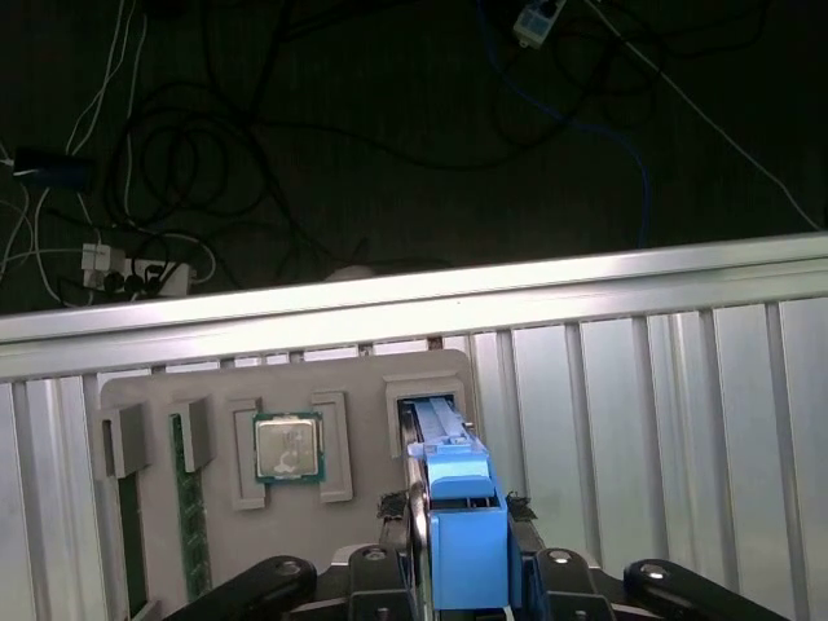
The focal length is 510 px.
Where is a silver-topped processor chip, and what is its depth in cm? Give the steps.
Pixel: (286, 446)
Edges: (287, 413), (291, 480)
Size in pixels = sqrt((291 - 287)^2 + (480 - 413)^2) = 67 px
Actual size ≈ 3.6 cm
Distance = focal length * actual size / size in pixels = 510 * 3.6 / 67 = 27.4 cm
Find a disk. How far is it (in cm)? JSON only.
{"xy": [456, 485], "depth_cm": 14.1}
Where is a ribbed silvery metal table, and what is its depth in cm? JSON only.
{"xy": [647, 388], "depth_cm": 29.5}
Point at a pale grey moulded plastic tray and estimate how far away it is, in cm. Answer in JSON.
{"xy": [369, 388], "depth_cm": 28.5}
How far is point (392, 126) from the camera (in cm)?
109.3
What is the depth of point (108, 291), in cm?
108.8
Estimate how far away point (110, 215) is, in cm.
110.1
